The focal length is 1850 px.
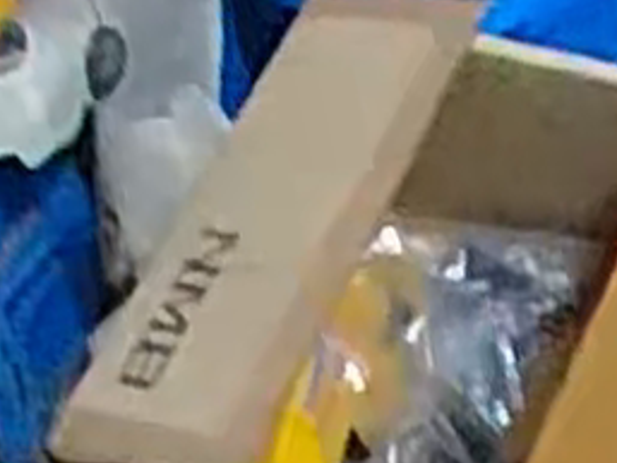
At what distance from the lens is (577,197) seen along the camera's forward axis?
1020 millimetres

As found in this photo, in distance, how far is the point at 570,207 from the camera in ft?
3.36

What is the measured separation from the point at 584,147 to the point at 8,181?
30.6cm

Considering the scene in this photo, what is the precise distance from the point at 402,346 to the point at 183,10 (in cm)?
22.7

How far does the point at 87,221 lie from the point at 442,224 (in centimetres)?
19.5

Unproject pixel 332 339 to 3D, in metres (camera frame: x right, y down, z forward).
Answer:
(0.012, 0.054, 0.920)

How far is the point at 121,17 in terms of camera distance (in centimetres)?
101.5

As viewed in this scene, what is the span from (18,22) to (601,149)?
316 millimetres

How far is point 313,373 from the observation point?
93.4cm

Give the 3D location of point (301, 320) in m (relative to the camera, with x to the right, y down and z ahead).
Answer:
(-0.003, 0.044, 0.916)

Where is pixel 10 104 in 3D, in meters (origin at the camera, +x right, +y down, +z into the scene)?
(-0.156, -0.066, 0.988)

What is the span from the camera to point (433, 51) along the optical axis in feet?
3.02

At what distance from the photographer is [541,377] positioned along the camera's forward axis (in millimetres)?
962

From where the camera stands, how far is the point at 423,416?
3.171 ft

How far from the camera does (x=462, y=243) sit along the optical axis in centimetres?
101.4

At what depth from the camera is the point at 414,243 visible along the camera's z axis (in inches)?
39.28

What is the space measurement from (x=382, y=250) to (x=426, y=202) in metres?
0.05

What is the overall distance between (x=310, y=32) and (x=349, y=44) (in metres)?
0.03
